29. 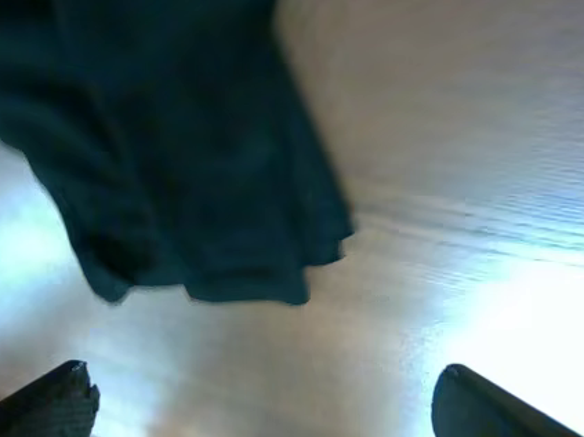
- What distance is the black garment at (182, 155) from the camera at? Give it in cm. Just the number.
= 27.5
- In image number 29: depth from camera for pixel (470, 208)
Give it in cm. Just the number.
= 25.4
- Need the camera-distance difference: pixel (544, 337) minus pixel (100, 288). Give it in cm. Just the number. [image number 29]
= -7.1
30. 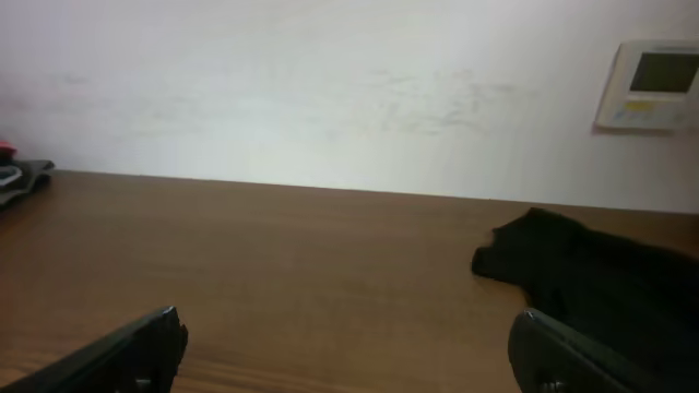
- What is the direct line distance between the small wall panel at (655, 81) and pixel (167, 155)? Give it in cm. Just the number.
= 79.5
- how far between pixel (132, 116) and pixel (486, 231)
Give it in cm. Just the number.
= 62.8
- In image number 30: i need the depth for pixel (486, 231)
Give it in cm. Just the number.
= 51.6
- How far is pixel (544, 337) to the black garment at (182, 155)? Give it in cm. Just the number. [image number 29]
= 24.5
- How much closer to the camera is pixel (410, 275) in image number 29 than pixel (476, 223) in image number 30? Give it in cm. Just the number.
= 25.9
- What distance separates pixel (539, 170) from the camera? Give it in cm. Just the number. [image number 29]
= 23.7
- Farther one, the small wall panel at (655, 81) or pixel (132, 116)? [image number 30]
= pixel (132, 116)
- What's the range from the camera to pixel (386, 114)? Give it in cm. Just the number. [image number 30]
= 57.9
